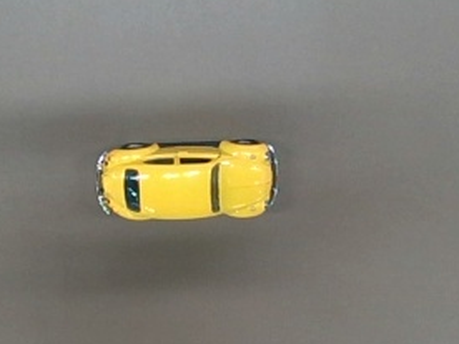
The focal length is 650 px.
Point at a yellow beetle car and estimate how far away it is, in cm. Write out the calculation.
Pixel: (217, 176)
Endpoints: (96, 182), (276, 177)
Size in pixels = sqrt((276 - 96)^2 + (182 - 177)^2) = 180 px
True size ≈ 11.0 cm
Distance from the camera = focal length * true size / size in pixels = 650 * 11.0 / 180 = 39.7 cm
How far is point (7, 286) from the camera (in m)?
0.43
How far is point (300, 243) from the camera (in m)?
0.43
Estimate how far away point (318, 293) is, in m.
0.44
